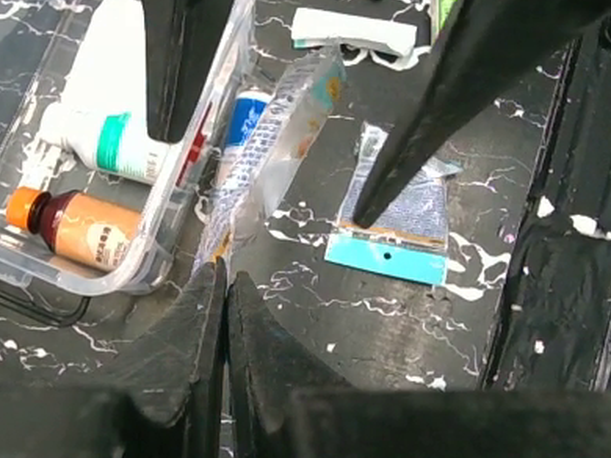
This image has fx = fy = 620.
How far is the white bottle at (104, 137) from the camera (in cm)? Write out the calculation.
True size ≈ 3.7 cm
Edges: (95, 169), (111, 115)
Size in the image = √((111 − 95)² + (169 − 115)²) = 56 px
Depth = focal length × true size ÷ size in the image = 620 × 3.7 ÷ 56 = 41.0 cm
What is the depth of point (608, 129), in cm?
42.7
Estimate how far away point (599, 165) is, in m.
0.42
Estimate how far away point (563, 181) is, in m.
0.42
